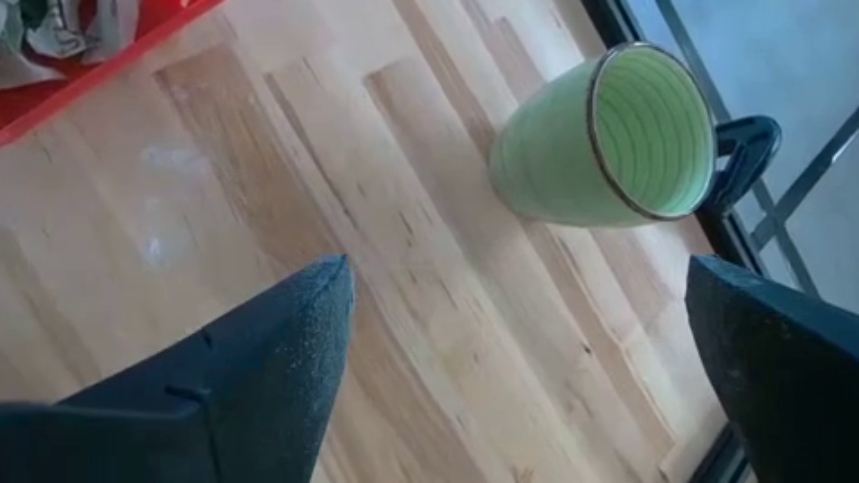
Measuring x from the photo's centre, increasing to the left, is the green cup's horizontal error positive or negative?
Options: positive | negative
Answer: negative
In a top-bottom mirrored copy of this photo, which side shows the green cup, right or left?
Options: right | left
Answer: right
